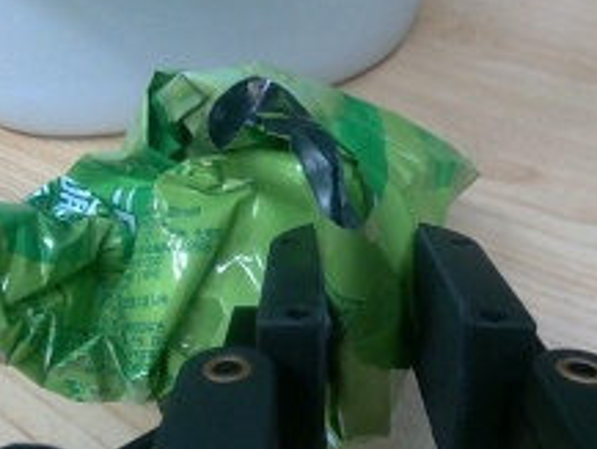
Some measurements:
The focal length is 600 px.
point (138, 92) distance from viewpoint (centimetres): 18.8
the crumpled green wrapper near (182, 279) z distance from camera (centimetres): 9.8
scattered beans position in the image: not found
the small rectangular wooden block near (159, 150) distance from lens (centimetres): can't see any small rectangular wooden block
